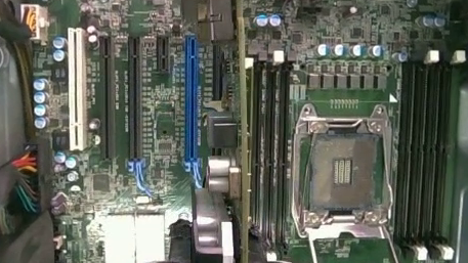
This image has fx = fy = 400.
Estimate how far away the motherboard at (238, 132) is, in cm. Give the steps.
Actual size ~ 30.8 cm
Opposite edges: (39, 132), (451, 132)
Apparent size = 451 - 39 = 412 px
Distance = focal length * actual size / apparent size = 400 * 30.8 / 412 = 29.9 cm
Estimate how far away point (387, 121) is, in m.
0.30
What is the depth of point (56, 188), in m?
0.30
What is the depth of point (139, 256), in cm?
29.9
